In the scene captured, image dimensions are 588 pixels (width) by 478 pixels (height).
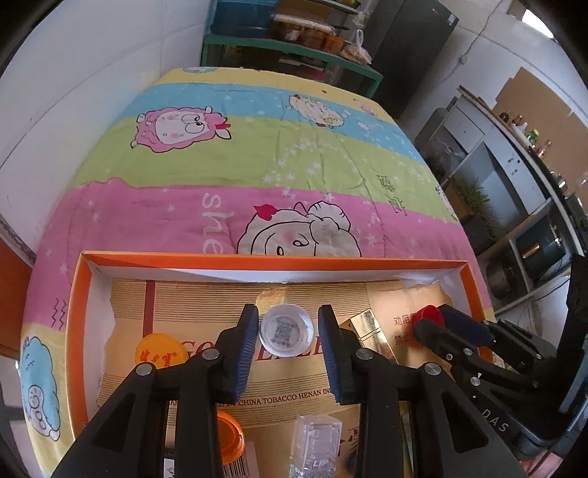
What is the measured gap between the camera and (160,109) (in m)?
0.215

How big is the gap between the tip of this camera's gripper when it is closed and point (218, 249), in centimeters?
6.2

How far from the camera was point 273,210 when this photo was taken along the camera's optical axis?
0.572 feet

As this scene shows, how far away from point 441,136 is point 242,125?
1.506 metres

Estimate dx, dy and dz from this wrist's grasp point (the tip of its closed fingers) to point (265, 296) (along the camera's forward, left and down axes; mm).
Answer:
(6, 15, -8)

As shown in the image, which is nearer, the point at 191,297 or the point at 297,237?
the point at 191,297

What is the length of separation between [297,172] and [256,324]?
15.0 cm

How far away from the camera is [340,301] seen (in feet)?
0.488

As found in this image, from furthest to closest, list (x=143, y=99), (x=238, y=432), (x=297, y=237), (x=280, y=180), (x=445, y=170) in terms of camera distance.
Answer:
(x=445, y=170)
(x=143, y=99)
(x=280, y=180)
(x=297, y=237)
(x=238, y=432)

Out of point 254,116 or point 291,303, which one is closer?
point 291,303

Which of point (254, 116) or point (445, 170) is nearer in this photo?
point (254, 116)

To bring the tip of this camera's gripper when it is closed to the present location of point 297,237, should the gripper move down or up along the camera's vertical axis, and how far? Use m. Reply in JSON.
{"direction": "up", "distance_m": 0.045}

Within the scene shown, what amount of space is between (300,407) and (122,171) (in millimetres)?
230

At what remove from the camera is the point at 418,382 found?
6.2 cm

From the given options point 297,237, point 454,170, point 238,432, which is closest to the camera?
point 238,432

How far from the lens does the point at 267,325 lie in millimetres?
120

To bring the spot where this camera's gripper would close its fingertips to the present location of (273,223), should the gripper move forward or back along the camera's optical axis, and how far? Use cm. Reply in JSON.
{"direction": "forward", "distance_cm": 3.7}

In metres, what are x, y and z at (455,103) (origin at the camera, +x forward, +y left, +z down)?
(0.892, -1.029, -0.925)

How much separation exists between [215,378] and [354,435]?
0.331 feet

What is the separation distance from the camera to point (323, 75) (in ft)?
4.110

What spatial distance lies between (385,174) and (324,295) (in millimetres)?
192

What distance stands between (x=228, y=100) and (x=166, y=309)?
0.278 m

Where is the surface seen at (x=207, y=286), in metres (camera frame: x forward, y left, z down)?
(0.128, 0.049, 0.021)

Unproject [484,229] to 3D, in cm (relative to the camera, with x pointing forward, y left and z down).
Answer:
(87.2, -103.0, -11.9)

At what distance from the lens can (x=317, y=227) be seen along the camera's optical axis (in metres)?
0.176

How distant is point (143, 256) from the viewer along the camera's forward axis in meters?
0.097

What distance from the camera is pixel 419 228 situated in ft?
0.733
